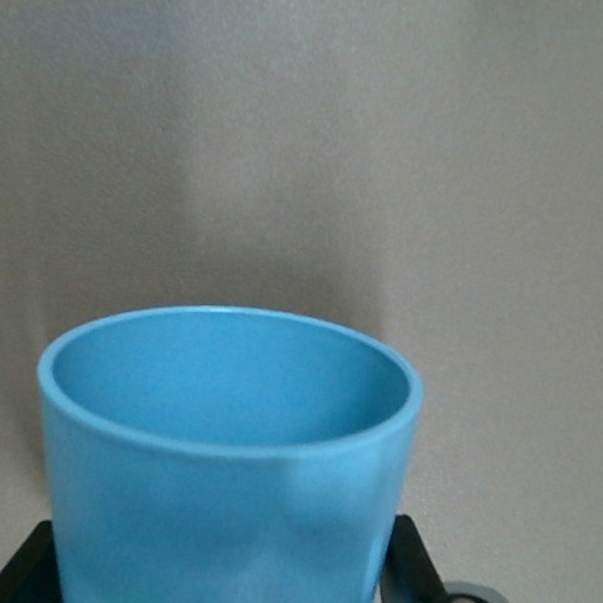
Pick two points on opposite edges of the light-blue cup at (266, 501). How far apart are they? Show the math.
Real size ≈ 6.8 cm
Edge pixels: (51, 501), (397, 501)
Size in the image = 397 − 51 = 346 px
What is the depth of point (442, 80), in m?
0.172
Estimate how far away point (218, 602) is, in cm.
10.9
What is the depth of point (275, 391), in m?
0.168
